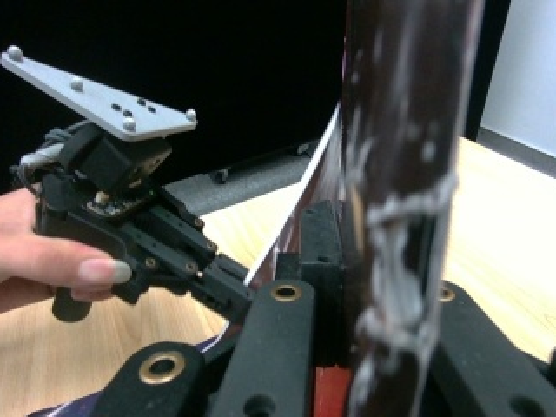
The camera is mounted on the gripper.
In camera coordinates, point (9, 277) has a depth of 217 millimetres.
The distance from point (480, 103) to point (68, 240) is 1507 millimetres.
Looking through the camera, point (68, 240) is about 213 millimetres away.
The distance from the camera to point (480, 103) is 1364 millimetres.
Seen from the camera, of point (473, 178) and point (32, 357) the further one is point (473, 178).
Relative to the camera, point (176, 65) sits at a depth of 1194 millimetres.
